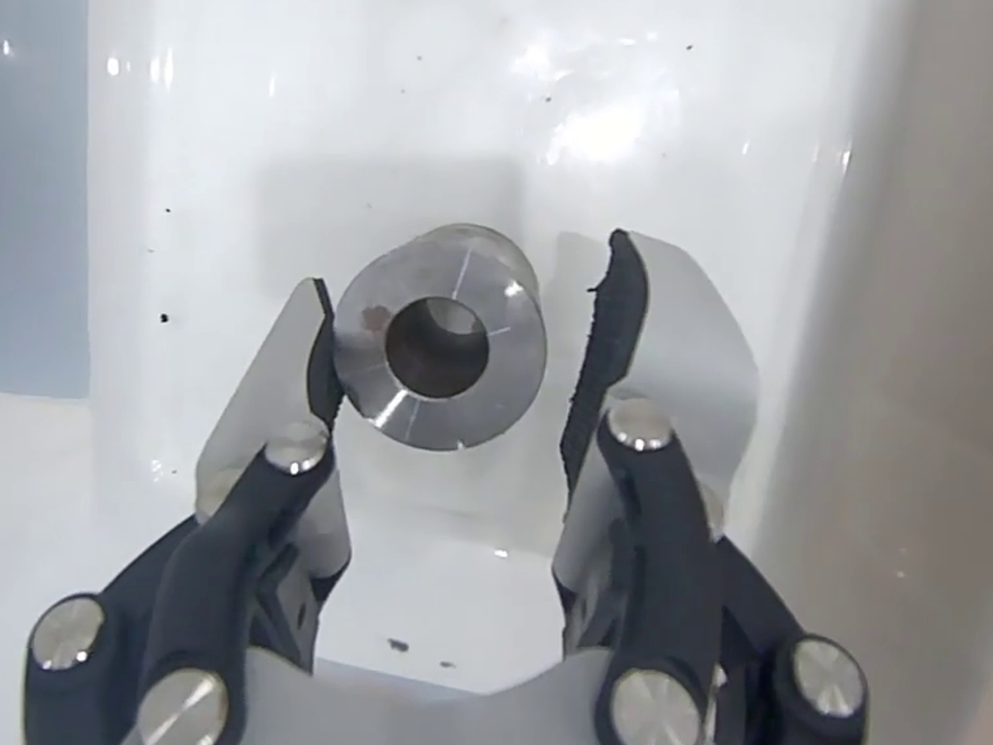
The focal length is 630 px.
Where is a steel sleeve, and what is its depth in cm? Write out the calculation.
Location: (435, 357)
Endpoints: (423, 236), (455, 449)
Size in pixels = √((455 − 423)² + (449 − 236)²) = 215 px
True size ≈ 3.9 cm
Depth = focal length × true size / size in pixels = 630 × 3.9 / 215 = 11.4 cm
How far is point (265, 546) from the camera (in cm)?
7.7
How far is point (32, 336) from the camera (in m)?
0.180
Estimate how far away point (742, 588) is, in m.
0.077
